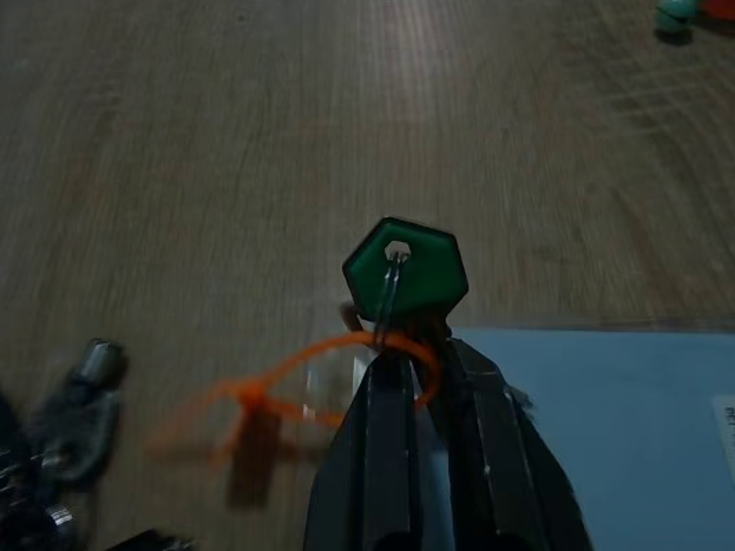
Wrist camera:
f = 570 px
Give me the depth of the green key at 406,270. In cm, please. 10.6 cm
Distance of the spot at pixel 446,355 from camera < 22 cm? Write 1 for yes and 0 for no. 1
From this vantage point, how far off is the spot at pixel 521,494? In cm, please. 6.9 cm
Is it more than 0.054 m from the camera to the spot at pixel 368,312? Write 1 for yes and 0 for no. 1
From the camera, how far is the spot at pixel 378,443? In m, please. 0.077 m
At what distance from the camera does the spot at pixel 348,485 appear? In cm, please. 7.0 cm
